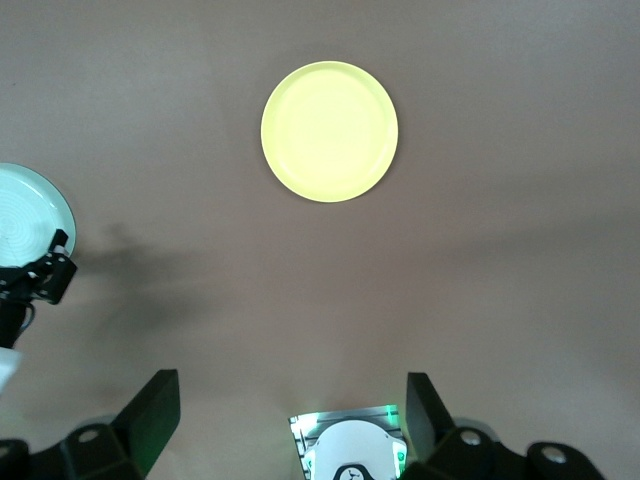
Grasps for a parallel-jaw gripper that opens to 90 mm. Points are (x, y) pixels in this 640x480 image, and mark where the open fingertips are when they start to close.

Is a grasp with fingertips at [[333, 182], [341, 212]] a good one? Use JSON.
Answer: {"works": true}

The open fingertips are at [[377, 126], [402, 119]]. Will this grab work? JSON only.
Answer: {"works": true}

